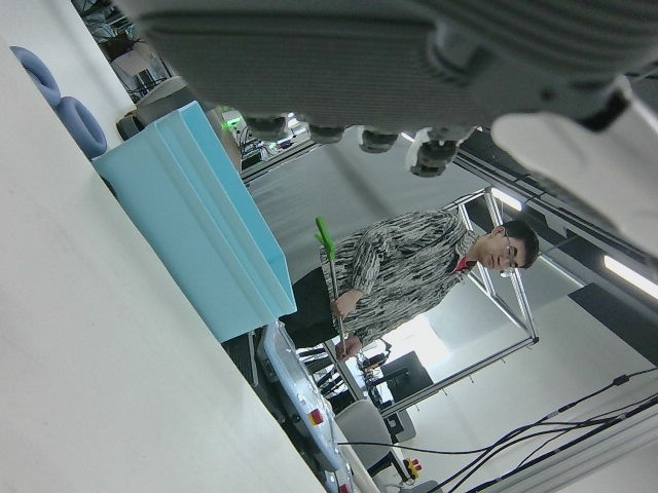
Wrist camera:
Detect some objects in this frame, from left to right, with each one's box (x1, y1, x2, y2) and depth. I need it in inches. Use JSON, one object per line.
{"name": "blue ring", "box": [10, 46, 61, 107], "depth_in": 23.8}
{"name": "blue ring", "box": [54, 97, 107, 159], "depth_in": 26.3}
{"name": "light blue plastic bin", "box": [93, 103, 296, 342], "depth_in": 23.5}
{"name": "red emergency stop button", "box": [308, 409, 324, 425], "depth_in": 36.0}

